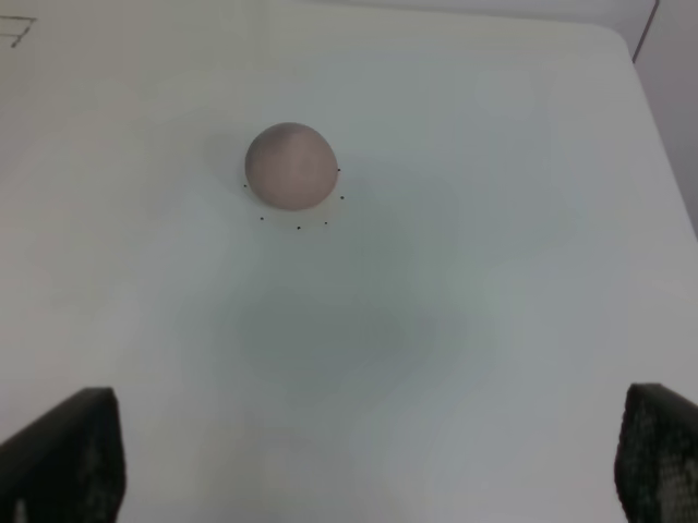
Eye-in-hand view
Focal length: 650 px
Out of point x=362, y=142 and point x=581, y=48, the one further from the camera is point x=581, y=48.
The distance from the camera to point x=38, y=21 is 62.5 centimeters.
By my estimate, point x=313, y=390 is 38.0 centimeters from the camera.
From where the picture was taken, point x=50, y=31 is about 61.4 centimeters away.
The camera sees point x=688, y=485 at a depth of 10.0 centimeters.
By my estimate, point x=483, y=491 is 34.4 centimeters from the camera.
Point x=362, y=142 and point x=38, y=21 are 34.6 centimeters apart.
The real-world distance between point x=50, y=31 and point x=483, y=491 is approximately 55.2 centimeters.
